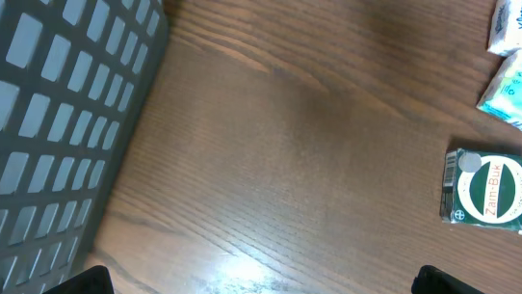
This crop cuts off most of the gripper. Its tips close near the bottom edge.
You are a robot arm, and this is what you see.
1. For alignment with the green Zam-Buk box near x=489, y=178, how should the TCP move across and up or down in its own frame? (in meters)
It's 0.191 m right and 0.044 m down in the gripper's frame.
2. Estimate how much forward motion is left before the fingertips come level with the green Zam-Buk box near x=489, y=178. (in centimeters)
Roughly 15.8 cm.
